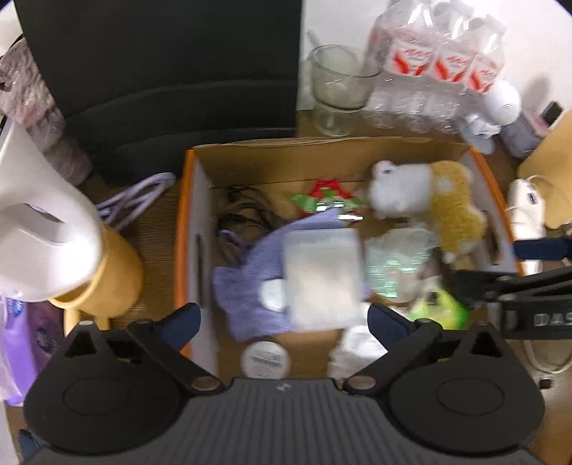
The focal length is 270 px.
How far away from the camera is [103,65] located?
158 mm

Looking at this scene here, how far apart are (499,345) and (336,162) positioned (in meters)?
0.247

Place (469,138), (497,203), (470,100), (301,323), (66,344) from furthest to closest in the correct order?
1. (469,138)
2. (470,100)
3. (497,203)
4. (301,323)
5. (66,344)

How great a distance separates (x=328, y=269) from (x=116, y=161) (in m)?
0.272

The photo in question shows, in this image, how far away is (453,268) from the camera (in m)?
0.245

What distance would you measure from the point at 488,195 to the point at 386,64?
0.195 metres

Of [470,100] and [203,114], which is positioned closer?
[203,114]

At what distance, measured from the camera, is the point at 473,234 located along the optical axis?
0.221m

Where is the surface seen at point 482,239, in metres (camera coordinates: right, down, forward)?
(0.236, -0.001, 0.257)

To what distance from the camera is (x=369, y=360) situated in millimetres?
202

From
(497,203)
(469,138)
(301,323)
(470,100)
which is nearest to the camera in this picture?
(301,323)

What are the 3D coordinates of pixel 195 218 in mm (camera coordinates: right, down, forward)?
(-79, -20, 226)

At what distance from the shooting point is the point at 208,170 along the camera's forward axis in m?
0.267

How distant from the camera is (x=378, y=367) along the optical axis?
66 millimetres

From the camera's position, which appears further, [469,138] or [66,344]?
[469,138]

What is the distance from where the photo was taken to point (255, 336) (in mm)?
229

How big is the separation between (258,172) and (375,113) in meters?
0.221

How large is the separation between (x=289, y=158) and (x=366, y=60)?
0.584 feet

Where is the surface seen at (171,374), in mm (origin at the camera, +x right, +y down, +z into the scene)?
(-31, 36, 61)

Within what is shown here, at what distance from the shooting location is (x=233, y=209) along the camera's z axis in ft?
0.928

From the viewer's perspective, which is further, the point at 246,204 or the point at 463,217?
the point at 246,204

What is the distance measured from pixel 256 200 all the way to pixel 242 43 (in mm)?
164

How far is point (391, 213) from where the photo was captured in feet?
0.850
